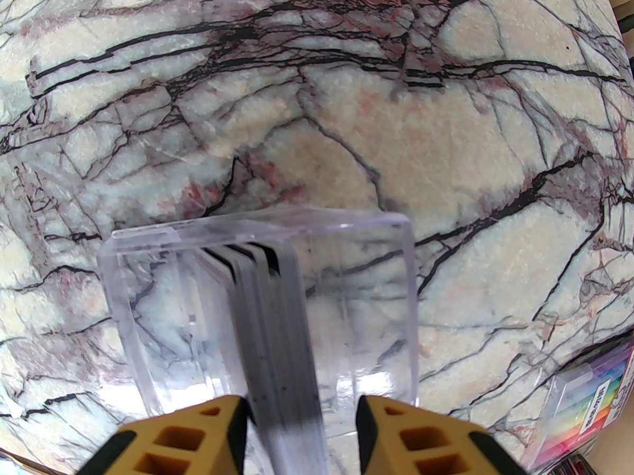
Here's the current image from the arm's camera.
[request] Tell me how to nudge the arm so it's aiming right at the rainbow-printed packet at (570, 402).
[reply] right by 7.1 inches, down by 4.2 inches
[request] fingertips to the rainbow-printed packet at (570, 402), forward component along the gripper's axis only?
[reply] 0.8 inches
